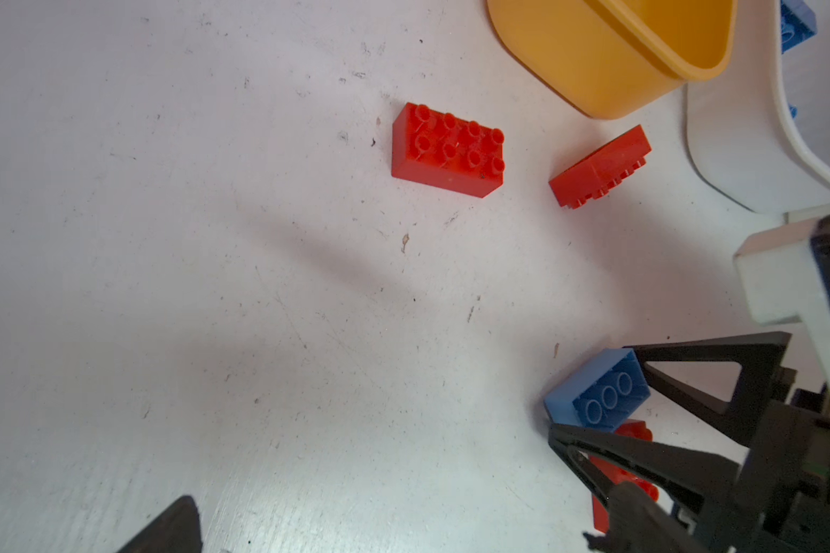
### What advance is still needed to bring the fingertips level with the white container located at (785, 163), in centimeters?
22.2

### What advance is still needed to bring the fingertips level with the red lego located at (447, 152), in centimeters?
15.3

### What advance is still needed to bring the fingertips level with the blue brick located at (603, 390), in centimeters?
11.1

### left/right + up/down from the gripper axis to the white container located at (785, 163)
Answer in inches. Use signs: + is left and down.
[-12.3, -2.4]

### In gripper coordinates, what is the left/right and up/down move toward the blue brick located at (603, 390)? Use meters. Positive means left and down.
[-0.141, 0.047]

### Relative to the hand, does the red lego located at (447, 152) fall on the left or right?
right

